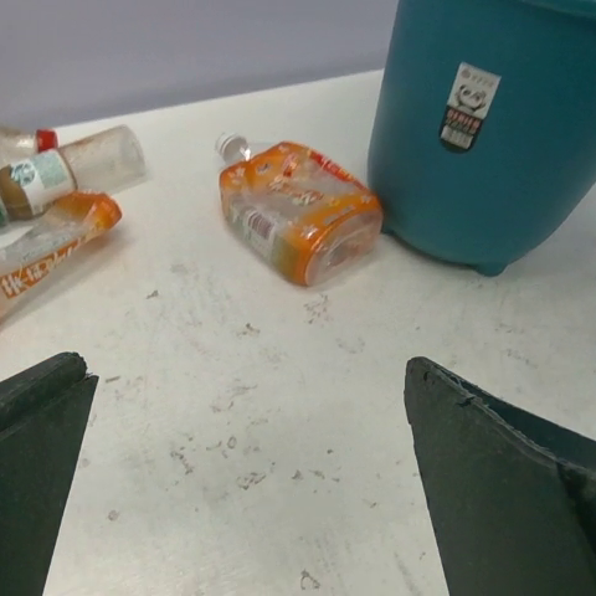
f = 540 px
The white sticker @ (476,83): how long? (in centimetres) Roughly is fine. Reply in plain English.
close to 7cm
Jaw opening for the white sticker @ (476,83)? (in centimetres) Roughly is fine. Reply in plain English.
My estimate is 3cm.
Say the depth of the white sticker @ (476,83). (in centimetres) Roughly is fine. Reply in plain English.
It's about 38cm away.
